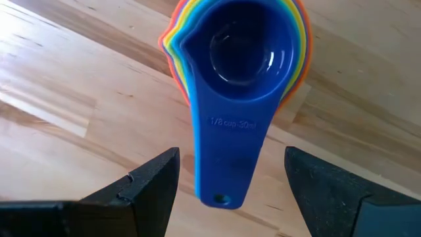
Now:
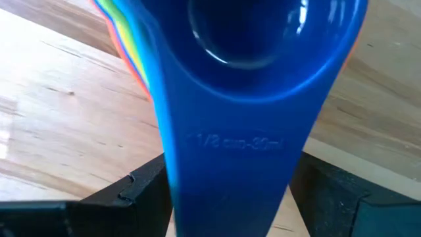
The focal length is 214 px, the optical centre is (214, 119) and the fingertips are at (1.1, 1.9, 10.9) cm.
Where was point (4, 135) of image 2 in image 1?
[86, 122]
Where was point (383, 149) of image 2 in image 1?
[354, 149]
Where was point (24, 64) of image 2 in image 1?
[104, 76]
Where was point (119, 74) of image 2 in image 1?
[163, 85]
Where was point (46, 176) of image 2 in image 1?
[108, 151]
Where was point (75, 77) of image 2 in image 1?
[134, 85]
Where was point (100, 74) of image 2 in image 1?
[151, 84]
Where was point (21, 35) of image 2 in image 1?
[104, 58]
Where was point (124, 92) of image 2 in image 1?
[166, 96]
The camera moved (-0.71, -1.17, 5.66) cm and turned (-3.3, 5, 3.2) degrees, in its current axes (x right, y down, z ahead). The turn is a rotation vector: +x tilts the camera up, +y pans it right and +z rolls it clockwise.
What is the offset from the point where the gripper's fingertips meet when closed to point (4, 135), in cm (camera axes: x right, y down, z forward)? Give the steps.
Match in image 1: (86, 122)
Lens distortion: small
Without the rotation = (86, 122) rotated by (3.3, -5, -3.2) degrees = (59, 118)
Parallax in x = 59 − 4 = 55 px
Pixels from centre = 59 − 214 = -155 px
Depth = (focal length × move right − pixels from centre × move ahead) / parallax = (214 × (-0.71) − (-155) × 5.66) / 55 = (-151.94 − (-877.3)) / 55 = 725.36 / 55 = 13.2 cm
Right of the camera = (x − centre x) × depth / focal length = (4 − 214) × 13.2 / 214 = -13.0 cm
Down from the camera = (y − centre y) × depth / focal length = (135 − 119) × 13.2 / 214 = 1.0 cm
Offset = (right, down, depth) − fingertips = (-13.0, 1.0, 13.2) − (1.1, 1.9, 10.9) = (-14.1, -0.9, 2.3) cm
Between the fingers? no
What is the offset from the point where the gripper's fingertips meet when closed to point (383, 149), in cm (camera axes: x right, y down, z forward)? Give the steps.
Match in image 1: (354, 149)
Lens distortion: small
Without the rotation = (354, 149) rotated by (3.3, -5, -3.2) degrees = (329, 128)
Parallax in x = 329 − 383 = -54 px
Pixels from centre = 329 − 214 = 115 px
Depth = (focal length × move right − pixels from centre × move ahead) / parallax = (214 × (-0.71) − 115 × 5.66) / (-54) = (-151.94 − 650.9) / (-54) = -802.84 / (-54) = 14.9 cm
Right of the camera ≈ 12.0 cm
Down from the camera ≈ 2.1 cm
Offset = (right, down, depth) − fingertips = (12.0, 2.1, 14.9) − (1.1, 1.9, 10.9) = (10.9, 0.2, 4.0) cm
Between the fingers? no
